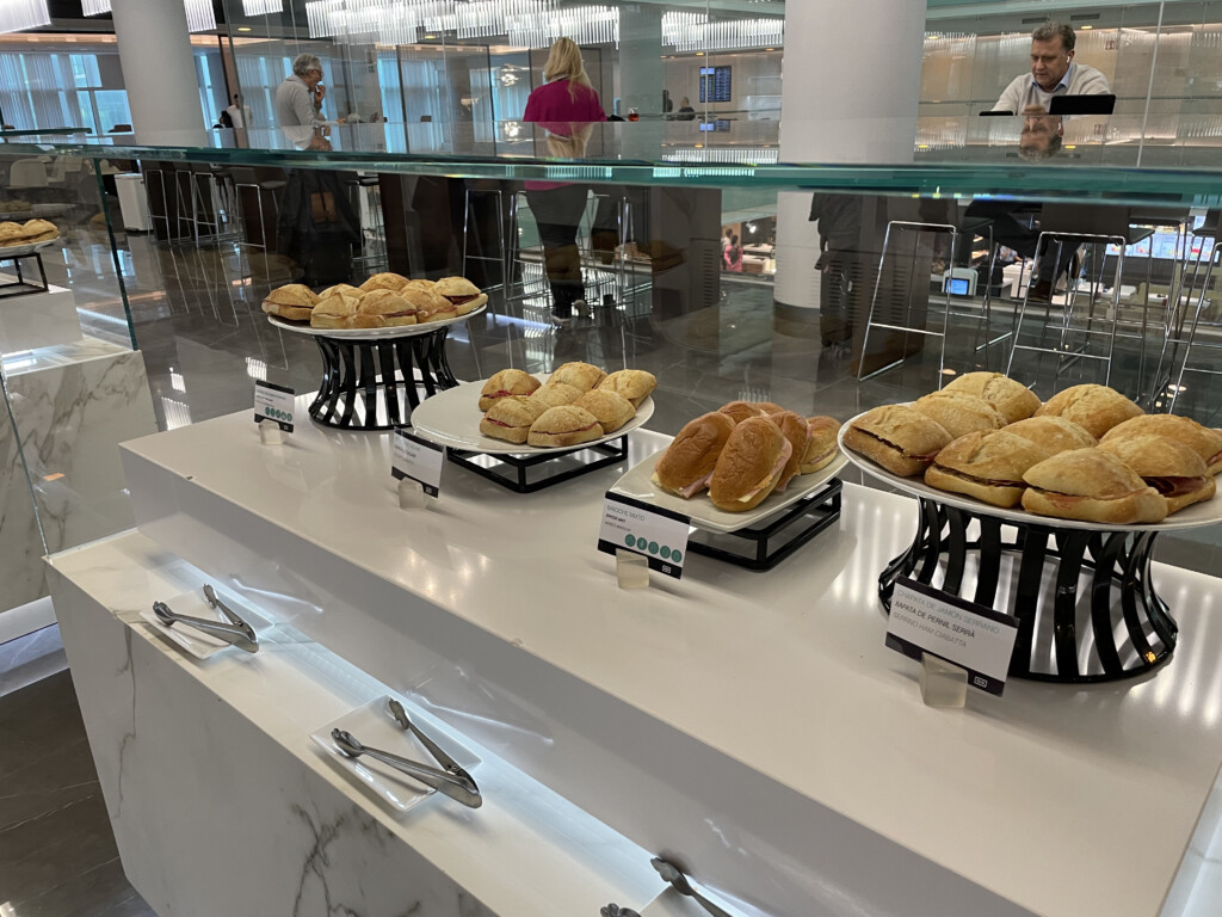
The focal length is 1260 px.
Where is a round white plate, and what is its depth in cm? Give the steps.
Location: (466, 417)
Opposite edges: (412, 419), (645, 422)
Size in the image = √((645 − 412)² + (422 − 419)²) = 233 px
Physical size ≈ 27.4 cm
Depth = focal length × physical size / size in the image = 1260 × 27.4 / 233 = 148.2 cm
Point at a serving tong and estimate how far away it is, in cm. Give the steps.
Location: (415, 769)
Opposite edges: (333, 728), (482, 798)
Size in the image = √((482 − 333)² + (798 − 728)²) = 165 px
Physical size ≈ 16.5 cm
Depth = focal length × physical size / size in the image = 1260 × 16.5 / 165 = 126.0 cm
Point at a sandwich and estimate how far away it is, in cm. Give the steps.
Location: (1091, 490)
Opposite edges: (1023, 478), (1166, 502)
Size in the image = √((1166 − 1023)² + (502 − 478)²) = 145 px
Physical size ≈ 11.5 cm
Depth = focal length × physical size / size in the image = 1260 × 11.5 / 145 = 99.9 cm
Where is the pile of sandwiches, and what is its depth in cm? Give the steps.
Location: (375, 302)
Opposite edges: (263, 307), (486, 297)
Size in the image = √((486 − 263)² + (307 − 297)²) = 223 px
Physical size ≈ 29.0 cm
Depth = focal length × physical size / size in the image = 1260 × 29.0 / 223 = 163.9 cm
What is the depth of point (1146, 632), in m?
1.112
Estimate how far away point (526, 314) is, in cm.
187.0
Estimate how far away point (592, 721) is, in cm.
110.2
